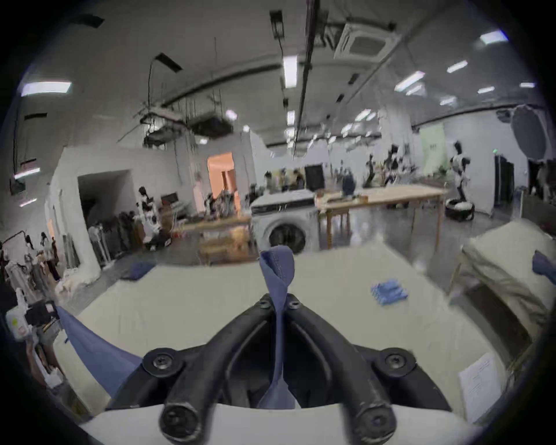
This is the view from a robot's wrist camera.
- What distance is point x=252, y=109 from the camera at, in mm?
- About 7269 mm from the camera.
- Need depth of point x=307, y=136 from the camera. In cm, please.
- 770.4 cm from the camera.
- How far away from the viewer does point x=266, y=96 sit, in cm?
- The depth is 645.7 cm.
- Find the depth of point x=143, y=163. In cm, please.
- Roughly 402.8 cm.
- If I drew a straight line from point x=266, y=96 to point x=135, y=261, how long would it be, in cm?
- It comes to 836.9 cm.
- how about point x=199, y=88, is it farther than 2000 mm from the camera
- Yes
